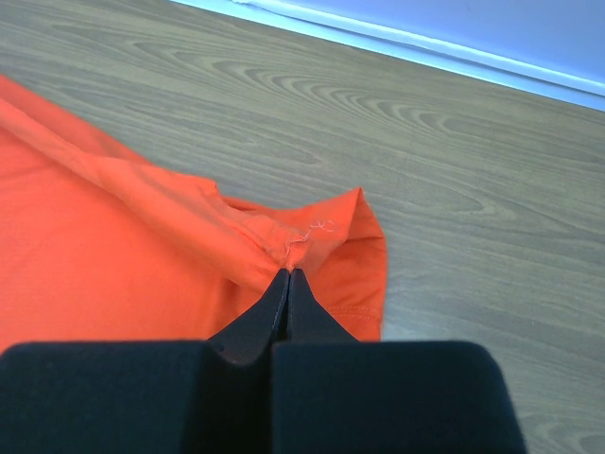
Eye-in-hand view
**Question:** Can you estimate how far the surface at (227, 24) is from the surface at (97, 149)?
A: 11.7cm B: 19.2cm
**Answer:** B

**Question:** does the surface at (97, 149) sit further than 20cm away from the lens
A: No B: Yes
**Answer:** B

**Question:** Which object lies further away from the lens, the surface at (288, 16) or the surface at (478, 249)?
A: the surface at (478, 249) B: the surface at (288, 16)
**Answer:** B

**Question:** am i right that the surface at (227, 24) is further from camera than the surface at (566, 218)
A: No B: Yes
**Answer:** B

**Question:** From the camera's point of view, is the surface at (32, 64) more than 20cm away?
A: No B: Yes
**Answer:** B

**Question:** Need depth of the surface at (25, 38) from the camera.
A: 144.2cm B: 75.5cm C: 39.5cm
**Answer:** C

